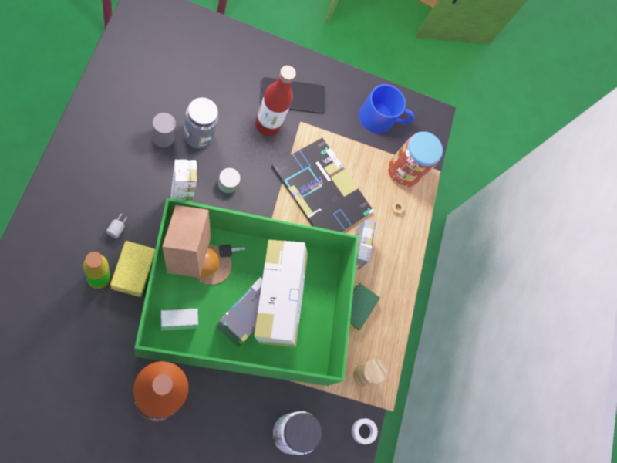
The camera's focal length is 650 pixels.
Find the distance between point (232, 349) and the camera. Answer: 135 cm
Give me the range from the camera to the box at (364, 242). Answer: 141 cm
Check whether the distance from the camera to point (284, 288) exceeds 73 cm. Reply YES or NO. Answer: YES
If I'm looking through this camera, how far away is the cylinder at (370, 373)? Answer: 133 cm
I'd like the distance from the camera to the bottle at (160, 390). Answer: 100 cm
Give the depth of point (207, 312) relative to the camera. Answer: 136 cm
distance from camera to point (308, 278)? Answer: 143 cm
